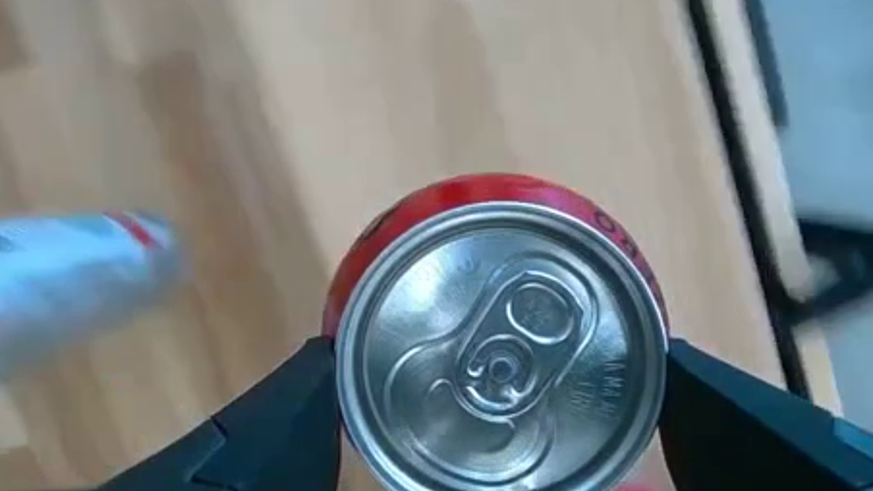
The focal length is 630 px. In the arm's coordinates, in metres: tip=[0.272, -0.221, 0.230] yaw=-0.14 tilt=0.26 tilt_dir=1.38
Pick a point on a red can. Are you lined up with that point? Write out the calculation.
Red can: at (499, 368)
Where the gripper would land: (514, 365)
Error right in the image: about -0.003 m
Error up in the image: about 0.001 m
Image right, in the arm's axes = (cos(yaw), sin(yaw)) = (cos(-0.14), sin(-0.14)) = (0.990, -0.140)
Image up, in the arm's axes = (-sin(yaw), cos(yaw)) = (0.140, 0.990)
Move = error right * image right + error up * image up = -0.003 * (0.990, -0.140) + 0.001 * (0.140, 0.990) = (-0.003, 0.001) m
New position = tip + move = (0.272, -0.221) + (-0.003, 0.001) = (0.269, -0.220) m
Length of the move = sqrt((-0.003)^2 + 0.001^2) = 0.003 m
Lined up (within 0.02 m)? 0.003 < 0.02, so yes
